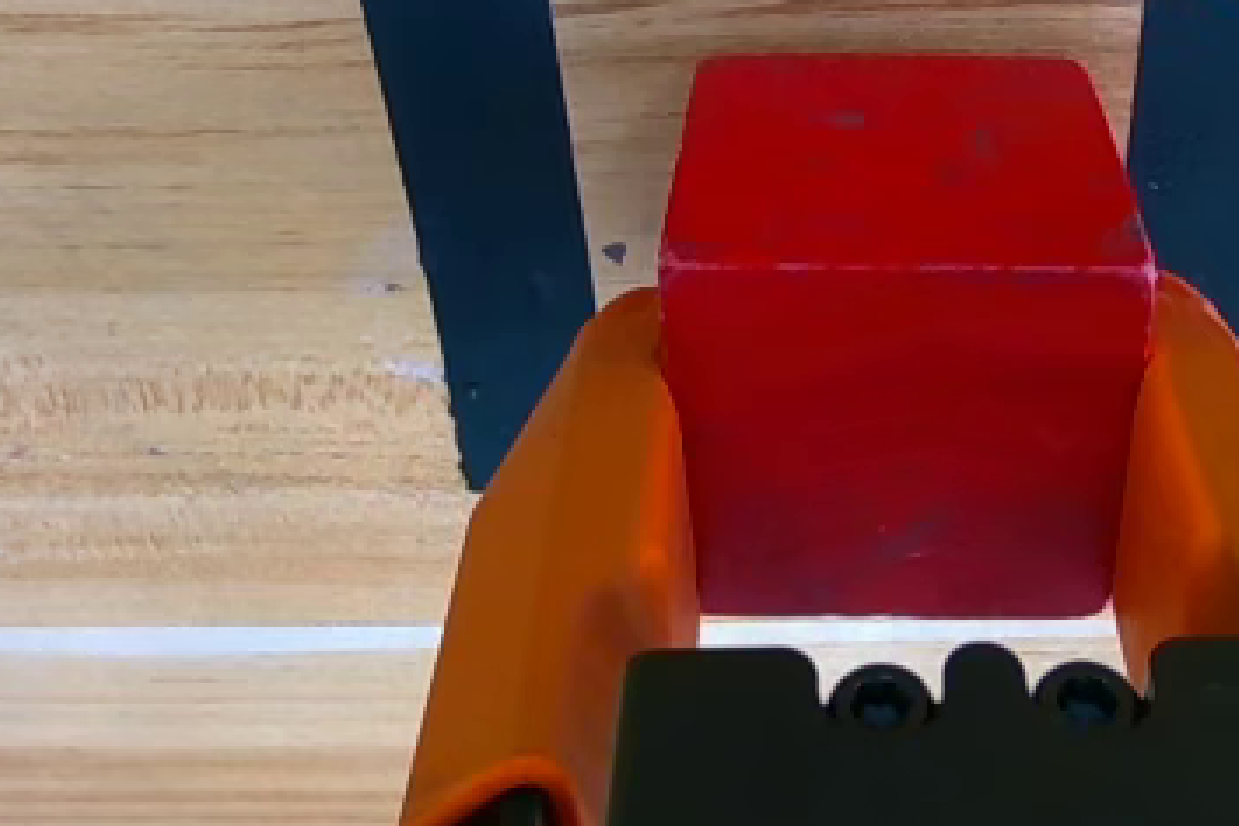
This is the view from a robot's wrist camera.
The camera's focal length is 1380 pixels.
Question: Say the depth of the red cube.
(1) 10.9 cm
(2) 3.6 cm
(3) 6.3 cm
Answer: (1) 10.9 cm

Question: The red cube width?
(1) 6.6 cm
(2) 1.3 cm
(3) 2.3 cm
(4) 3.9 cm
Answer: (4) 3.9 cm

